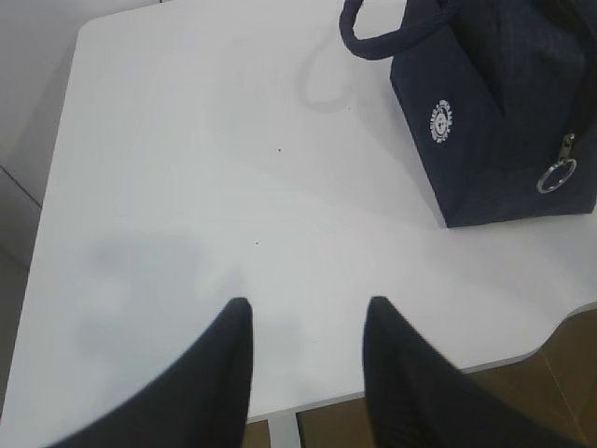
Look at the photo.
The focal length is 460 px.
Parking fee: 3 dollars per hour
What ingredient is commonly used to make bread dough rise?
Yeast

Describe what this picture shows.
A dark navy bag with a strap and a round light logo sits at the far right of a mostly empty white table, with two dark gripper fingers in the foreground.

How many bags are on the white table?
There is one bag on the table.

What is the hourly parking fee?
3 dollars

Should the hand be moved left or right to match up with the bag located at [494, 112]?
right

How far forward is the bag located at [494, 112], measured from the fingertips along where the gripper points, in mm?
202mm

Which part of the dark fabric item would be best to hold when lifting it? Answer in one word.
Strap

